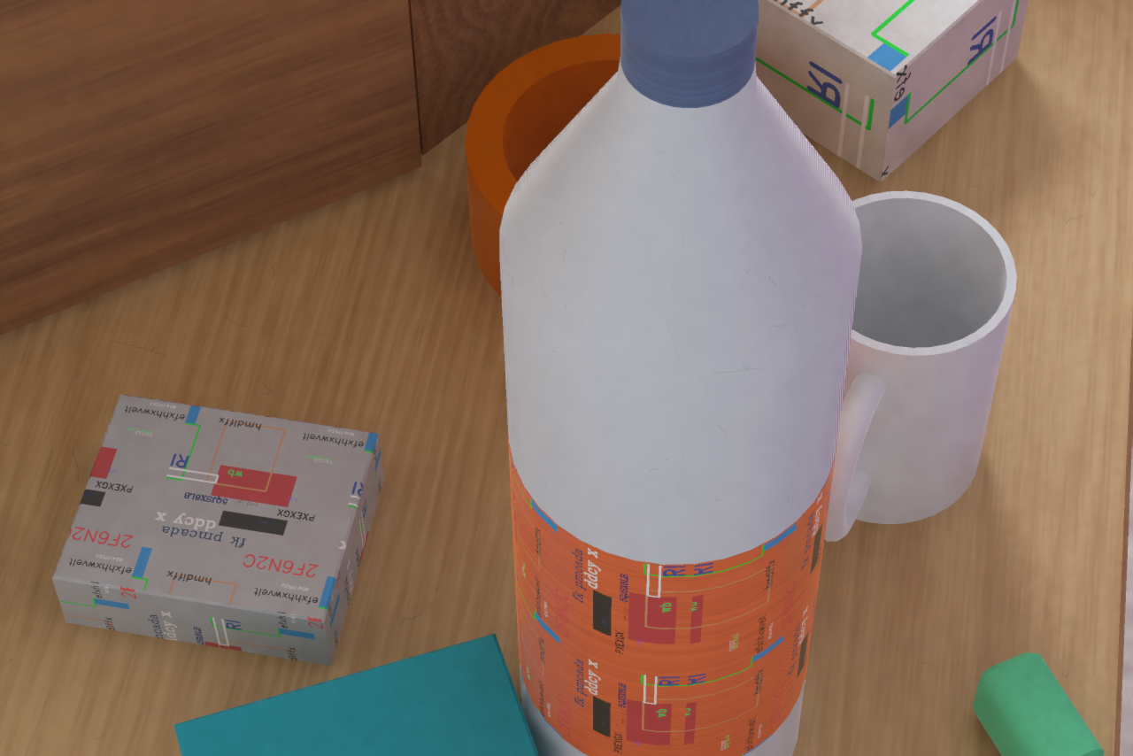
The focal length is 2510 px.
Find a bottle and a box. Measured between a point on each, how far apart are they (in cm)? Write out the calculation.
Bottle: at (674, 398), depth ≈ 58.6 cm
Box: at (221, 529), depth ≈ 80.3 cm
Difference in the image plane ≈ 14.2 cm
Depth difference = 80.3 − 58.6 = 21.7 cm
Total distance = √(difference in the image plane² + depth difference²) = √(14.2² + 21.7²) = 25.9 cm
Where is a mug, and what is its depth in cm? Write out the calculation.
Position in the image: (925, 391)
Edge pixels: (911, 521), (937, 195)
Apparent size = √((937 − 911)² + (521 − 195)²) = 327 px
Actual size ≈ 11.1 cm
Depth = focal length × actual size ÷ apparent size = 2510 × 11.1 ÷ 327 = 85.2 cm
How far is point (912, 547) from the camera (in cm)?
83.0
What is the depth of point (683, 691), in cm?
69.7
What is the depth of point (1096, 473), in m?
0.85
